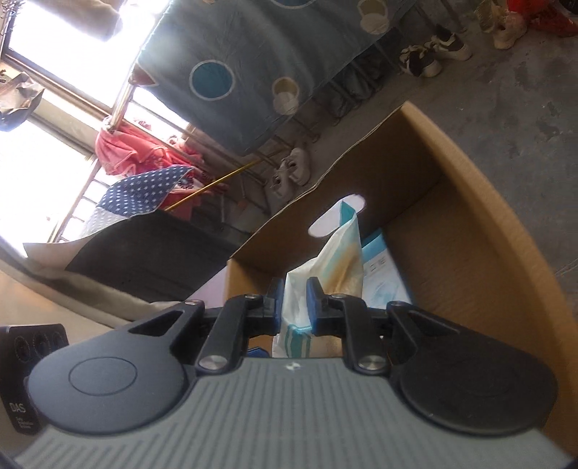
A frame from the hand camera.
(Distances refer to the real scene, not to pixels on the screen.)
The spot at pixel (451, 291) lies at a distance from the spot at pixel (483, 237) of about 5.9 cm.
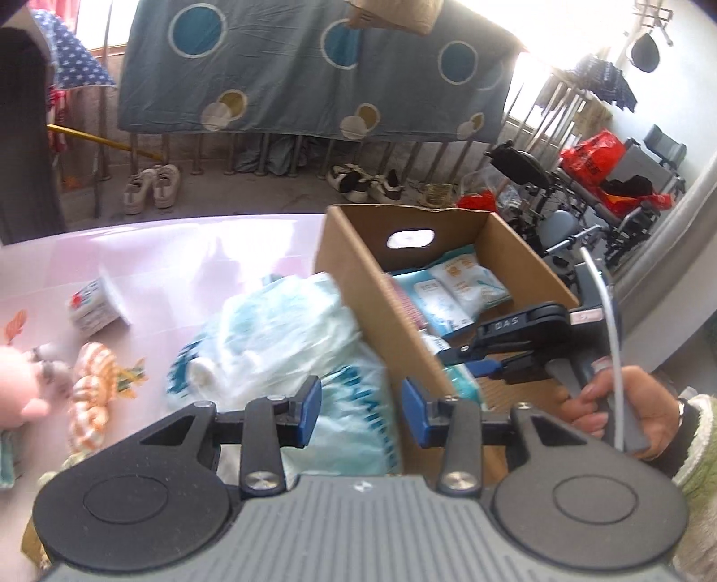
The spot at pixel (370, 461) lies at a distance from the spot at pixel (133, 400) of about 24.1 cm.
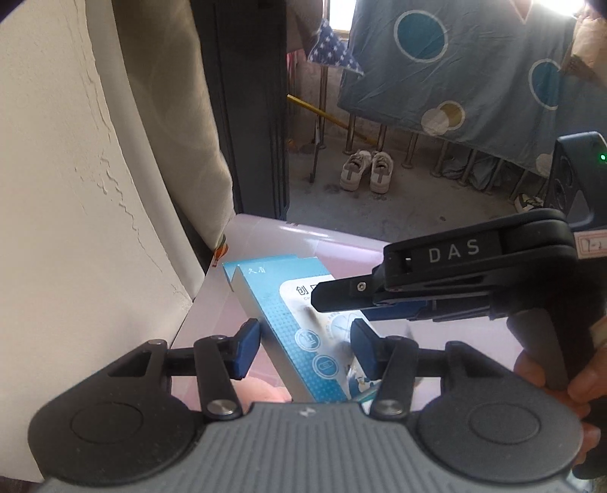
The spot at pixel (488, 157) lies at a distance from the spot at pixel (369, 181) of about 60.8 cm.
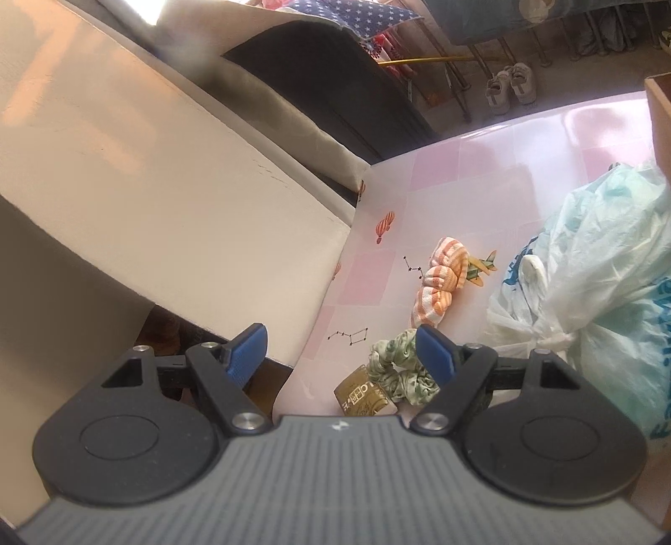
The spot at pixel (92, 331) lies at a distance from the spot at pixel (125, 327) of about 10.3 cm.
